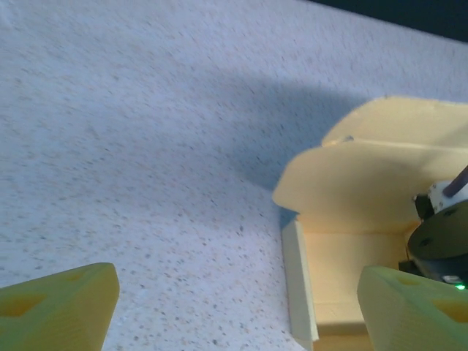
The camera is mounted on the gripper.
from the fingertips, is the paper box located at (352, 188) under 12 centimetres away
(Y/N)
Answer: N.
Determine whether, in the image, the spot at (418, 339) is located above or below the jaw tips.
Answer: Below.
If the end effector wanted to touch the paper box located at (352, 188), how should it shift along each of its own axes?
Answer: Right: 9.4 centimetres, down: 4.3 centimetres and forward: 13.8 centimetres.
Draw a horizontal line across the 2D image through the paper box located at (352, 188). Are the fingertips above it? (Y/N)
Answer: N.
